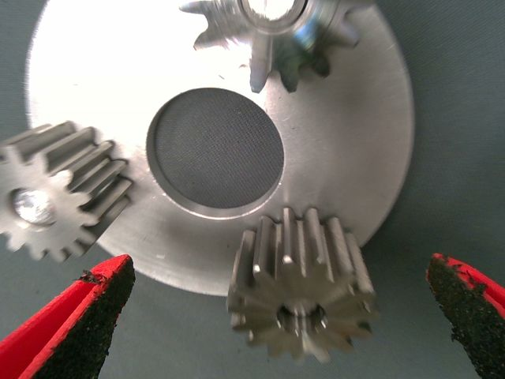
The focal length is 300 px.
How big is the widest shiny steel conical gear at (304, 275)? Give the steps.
Real size: about 5.4 cm
Opposite edges: (294, 357), (313, 209)
Size in pixels = sqrt((313 - 294)^2 + (357 - 209)^2) = 149 px
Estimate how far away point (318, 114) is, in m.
0.101
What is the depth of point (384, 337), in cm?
16.1
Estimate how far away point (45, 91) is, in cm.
10.2
